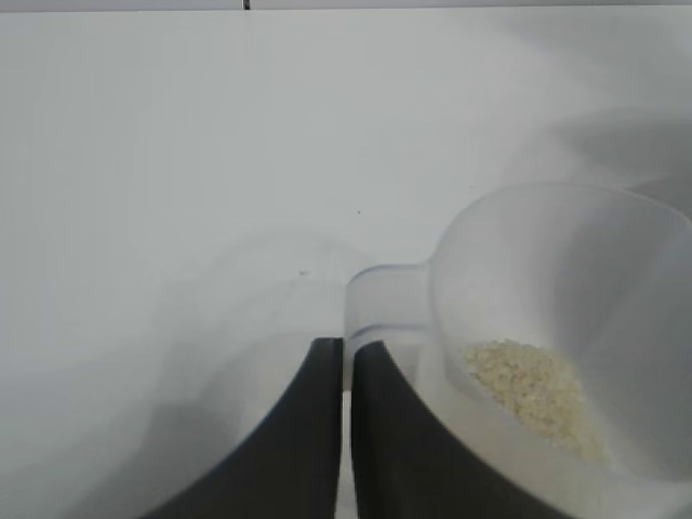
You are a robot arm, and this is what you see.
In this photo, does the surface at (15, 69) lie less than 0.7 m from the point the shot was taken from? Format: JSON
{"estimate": true}

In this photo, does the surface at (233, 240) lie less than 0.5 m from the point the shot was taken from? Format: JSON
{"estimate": true}

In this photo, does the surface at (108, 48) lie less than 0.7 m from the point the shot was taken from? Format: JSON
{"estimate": true}

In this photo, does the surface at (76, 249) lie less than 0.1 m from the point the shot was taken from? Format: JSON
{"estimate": false}

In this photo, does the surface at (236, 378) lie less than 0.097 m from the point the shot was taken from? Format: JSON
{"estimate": false}

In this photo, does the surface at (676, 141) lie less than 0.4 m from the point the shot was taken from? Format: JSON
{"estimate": true}

